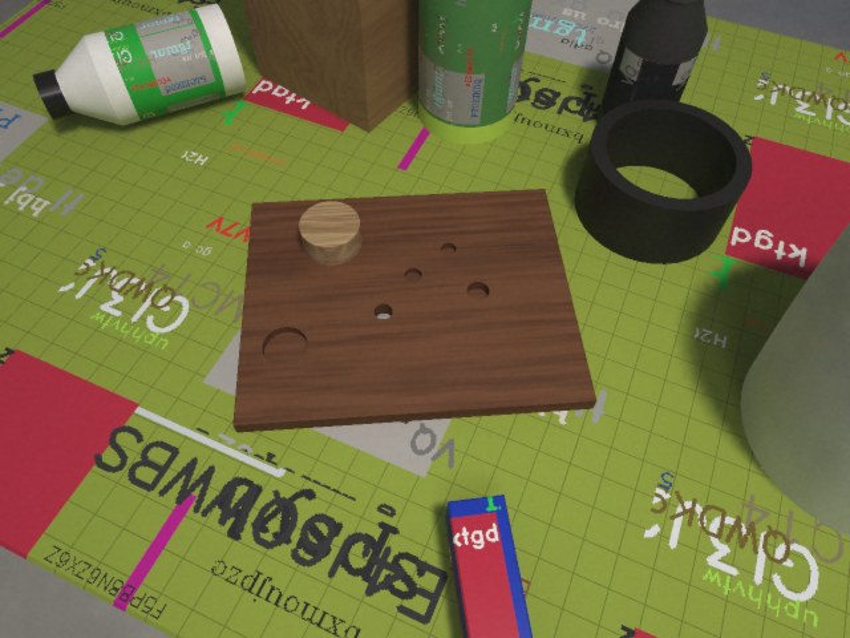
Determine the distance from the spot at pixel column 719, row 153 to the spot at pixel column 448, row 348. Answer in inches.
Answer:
8.3 inches.
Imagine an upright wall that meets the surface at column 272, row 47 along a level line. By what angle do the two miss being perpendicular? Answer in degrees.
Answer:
90°.
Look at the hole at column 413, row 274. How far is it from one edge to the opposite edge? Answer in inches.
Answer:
0.4 inches.
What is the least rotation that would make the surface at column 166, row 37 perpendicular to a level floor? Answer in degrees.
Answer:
66°.
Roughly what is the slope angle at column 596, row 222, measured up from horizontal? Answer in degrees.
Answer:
90°.
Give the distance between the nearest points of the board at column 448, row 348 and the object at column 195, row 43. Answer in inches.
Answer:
3.9 inches.
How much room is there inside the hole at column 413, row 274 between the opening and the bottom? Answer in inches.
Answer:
0.2 inches.
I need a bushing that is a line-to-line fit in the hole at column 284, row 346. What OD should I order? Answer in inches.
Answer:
1.0 inches.
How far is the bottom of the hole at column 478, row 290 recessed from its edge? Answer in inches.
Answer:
0.3 inches.
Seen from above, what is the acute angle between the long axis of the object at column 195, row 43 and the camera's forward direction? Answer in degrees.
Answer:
63°.
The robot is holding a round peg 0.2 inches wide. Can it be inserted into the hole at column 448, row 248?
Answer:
Yep.
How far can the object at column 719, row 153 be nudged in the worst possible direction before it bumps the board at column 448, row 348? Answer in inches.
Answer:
0.8 inches.
